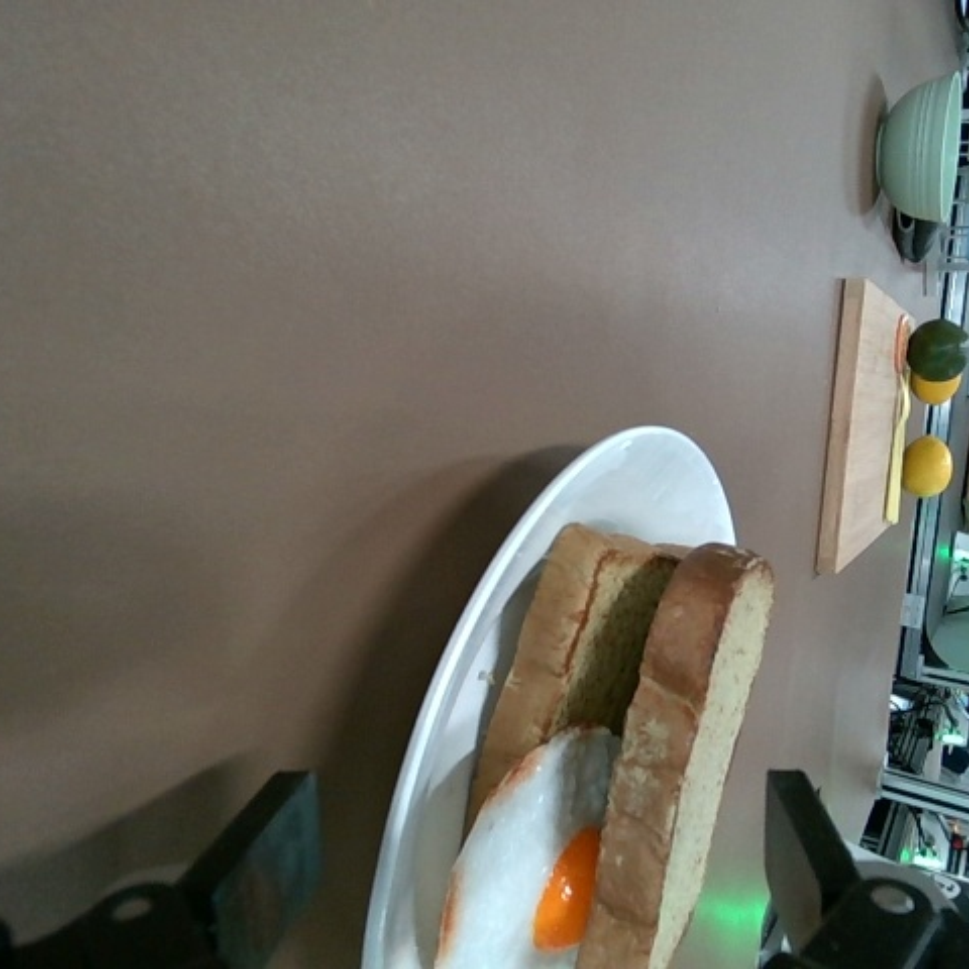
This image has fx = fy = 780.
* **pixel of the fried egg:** (537, 883)
